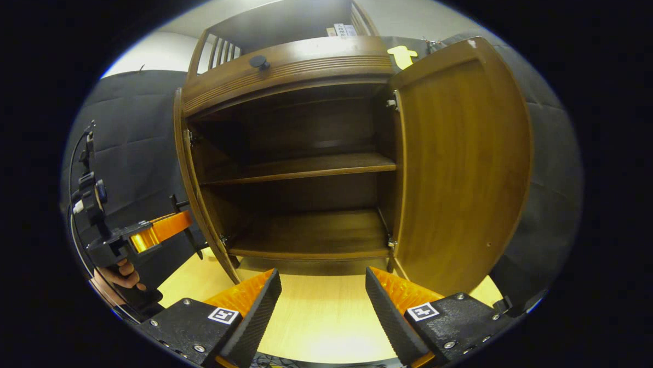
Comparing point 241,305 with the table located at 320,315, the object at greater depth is the table located at 320,315.
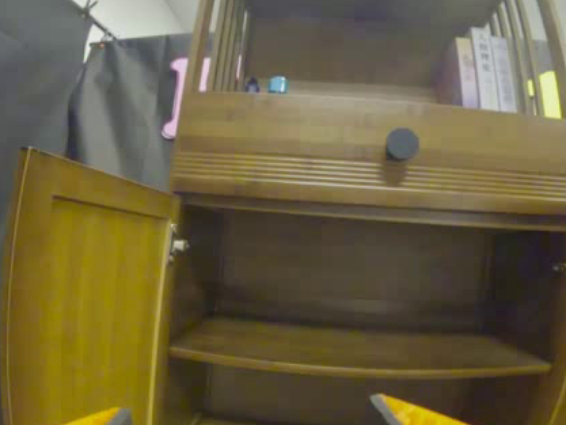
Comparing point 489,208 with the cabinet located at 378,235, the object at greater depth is the cabinet located at 378,235.
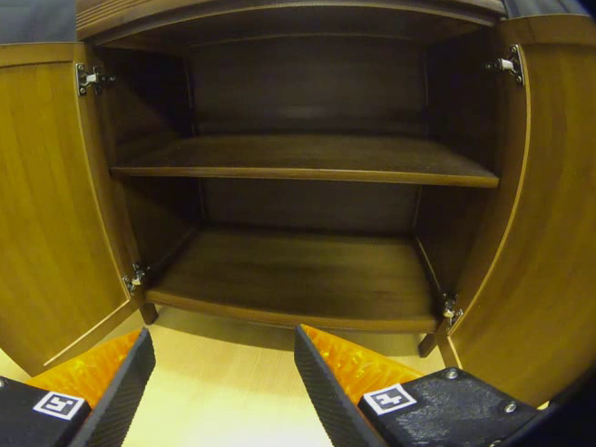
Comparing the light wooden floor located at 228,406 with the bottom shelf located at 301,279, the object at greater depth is the bottom shelf.
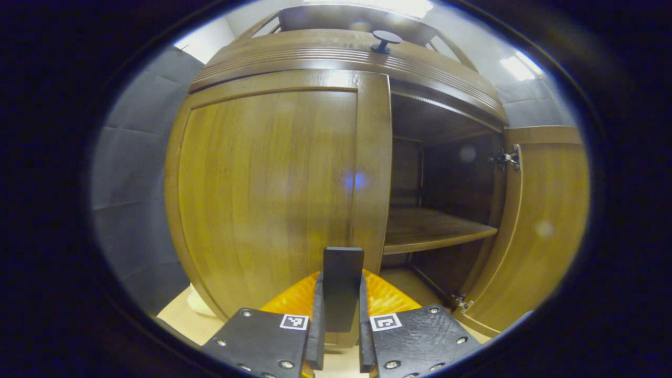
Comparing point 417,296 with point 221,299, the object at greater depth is point 417,296.
